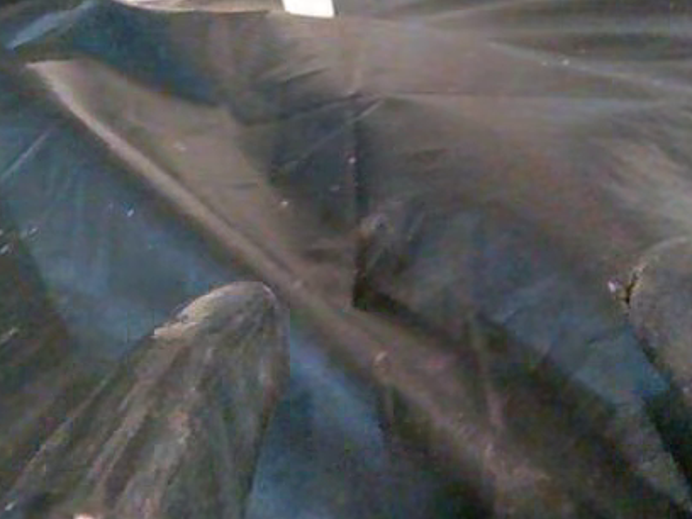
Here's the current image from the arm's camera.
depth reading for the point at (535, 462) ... 109 mm
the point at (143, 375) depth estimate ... 74 mm
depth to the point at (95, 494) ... 60 mm
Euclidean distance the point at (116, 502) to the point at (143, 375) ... 16 mm
